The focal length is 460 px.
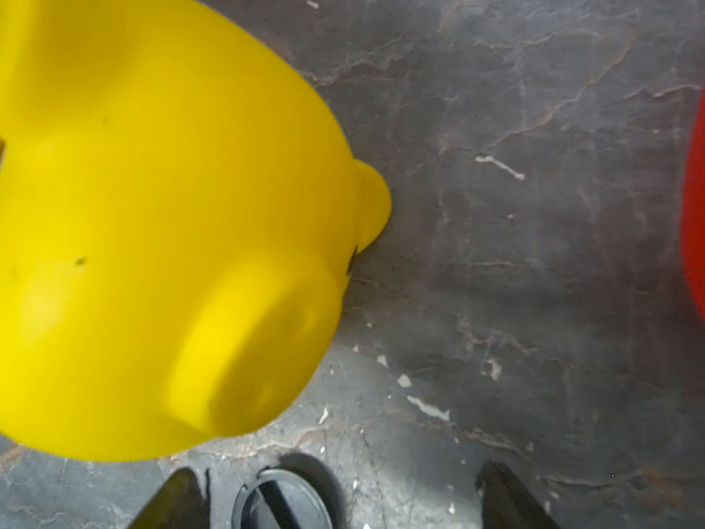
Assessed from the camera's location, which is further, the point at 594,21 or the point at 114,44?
the point at 594,21

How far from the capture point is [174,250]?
0.246 ft

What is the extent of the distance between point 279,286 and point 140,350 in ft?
0.081

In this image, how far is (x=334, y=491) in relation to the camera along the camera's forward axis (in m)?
0.157

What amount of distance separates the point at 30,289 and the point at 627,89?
0.503 ft

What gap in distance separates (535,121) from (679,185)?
1.63 inches

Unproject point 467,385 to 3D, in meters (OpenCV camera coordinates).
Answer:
(0.035, 0.033, 0.145)

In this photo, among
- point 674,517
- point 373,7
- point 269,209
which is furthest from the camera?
point 373,7

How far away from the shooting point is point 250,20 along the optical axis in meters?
0.177

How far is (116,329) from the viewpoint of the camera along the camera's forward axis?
75 millimetres

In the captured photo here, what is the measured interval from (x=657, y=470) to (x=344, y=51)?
5.98 inches

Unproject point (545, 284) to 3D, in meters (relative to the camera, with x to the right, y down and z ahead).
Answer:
(0.056, 0.005, 0.138)

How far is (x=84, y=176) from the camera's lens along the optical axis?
70 millimetres

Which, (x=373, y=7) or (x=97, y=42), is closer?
(x=97, y=42)

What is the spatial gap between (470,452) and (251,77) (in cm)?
11.7

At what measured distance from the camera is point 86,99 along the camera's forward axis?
6.9cm

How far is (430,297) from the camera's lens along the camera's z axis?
0.149 metres

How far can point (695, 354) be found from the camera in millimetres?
126

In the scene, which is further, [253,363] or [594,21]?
[594,21]

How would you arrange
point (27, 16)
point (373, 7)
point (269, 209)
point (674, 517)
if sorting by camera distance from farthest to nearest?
point (373, 7), point (674, 517), point (269, 209), point (27, 16)

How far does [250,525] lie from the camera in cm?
16.6

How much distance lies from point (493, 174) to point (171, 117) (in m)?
0.102

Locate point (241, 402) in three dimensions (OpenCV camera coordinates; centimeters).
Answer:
(-2.1, 2.3, 8.6)
